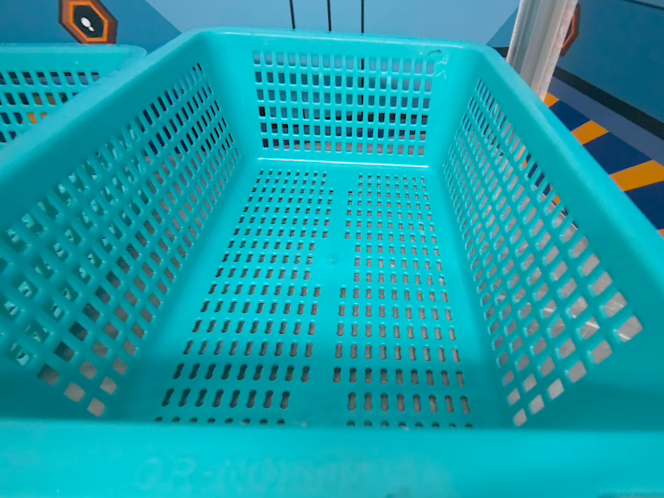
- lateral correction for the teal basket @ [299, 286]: Left by 54 mm.
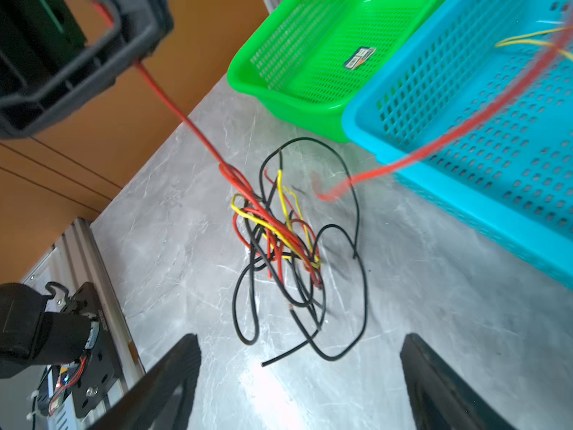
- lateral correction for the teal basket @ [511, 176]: Right by 213 mm.
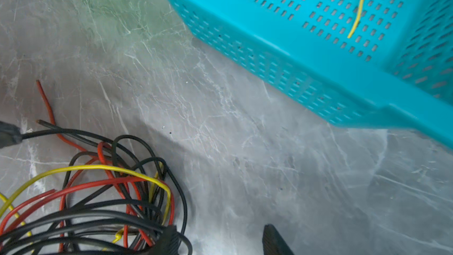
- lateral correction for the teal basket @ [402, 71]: Right by 152 mm.
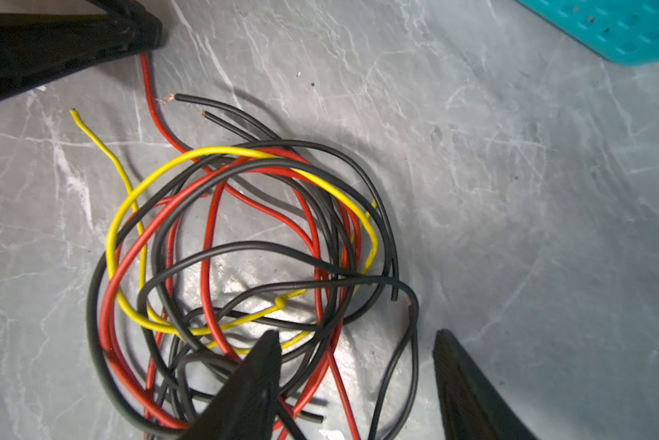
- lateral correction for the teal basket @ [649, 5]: Right by 113 mm.
